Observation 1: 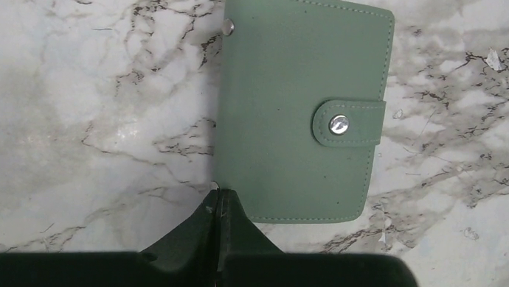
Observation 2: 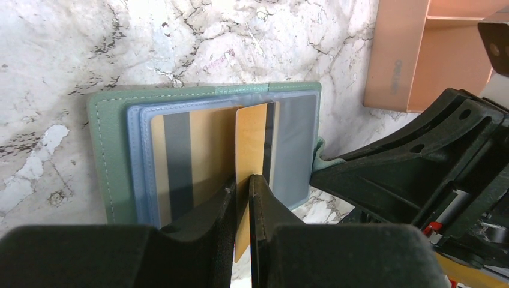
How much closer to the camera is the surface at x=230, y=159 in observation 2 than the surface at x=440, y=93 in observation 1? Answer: 1.1 in
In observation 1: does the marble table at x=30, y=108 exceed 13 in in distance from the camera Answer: No
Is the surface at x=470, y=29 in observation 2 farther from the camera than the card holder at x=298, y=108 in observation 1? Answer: Yes
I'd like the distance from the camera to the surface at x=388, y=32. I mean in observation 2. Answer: Around 9.5 in
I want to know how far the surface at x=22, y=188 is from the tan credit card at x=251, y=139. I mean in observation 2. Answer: Around 3.9 in
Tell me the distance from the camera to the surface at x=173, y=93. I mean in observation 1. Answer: Around 5.8 in
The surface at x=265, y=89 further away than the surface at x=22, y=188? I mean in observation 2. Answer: Yes
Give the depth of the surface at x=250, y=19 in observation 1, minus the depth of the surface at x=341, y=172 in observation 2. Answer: -2.6 in
